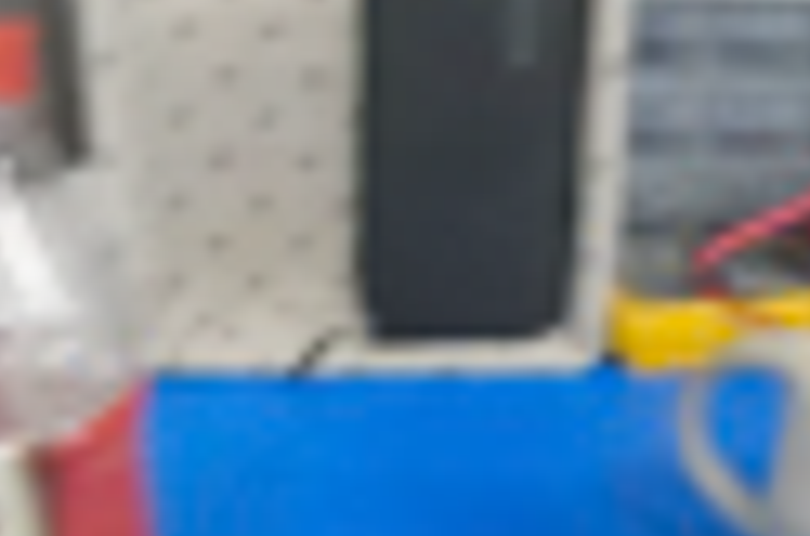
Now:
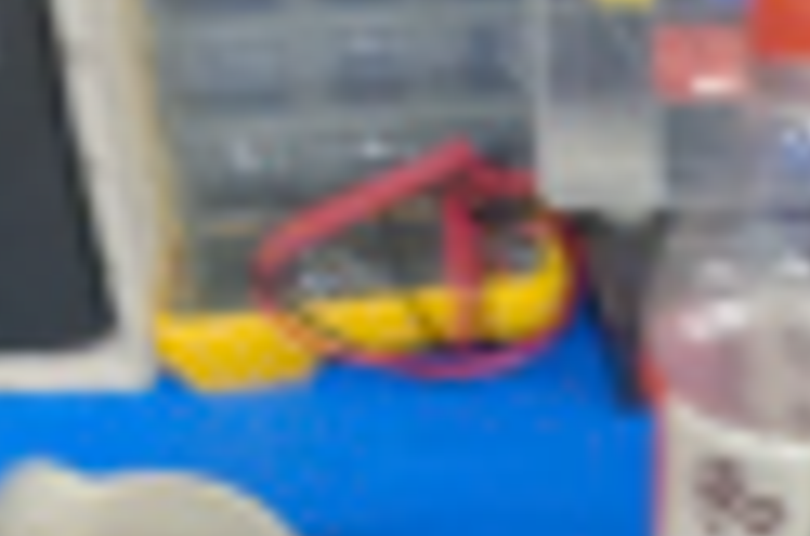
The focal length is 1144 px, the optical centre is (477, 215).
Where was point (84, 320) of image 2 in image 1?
[541, 310]
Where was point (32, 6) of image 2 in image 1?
[573, 24]
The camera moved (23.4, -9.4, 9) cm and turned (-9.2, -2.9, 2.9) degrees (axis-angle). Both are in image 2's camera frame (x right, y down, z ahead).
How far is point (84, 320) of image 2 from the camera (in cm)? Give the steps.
Match in image 1: (541, 310)
Lens distortion: too large to triangulate
Estimated depth ≈ 48.2 cm
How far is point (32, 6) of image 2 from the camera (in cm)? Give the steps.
Match in image 1: (573, 24)
Lens distortion: too large to triangulate
Estimated depth ≈ 41.0 cm
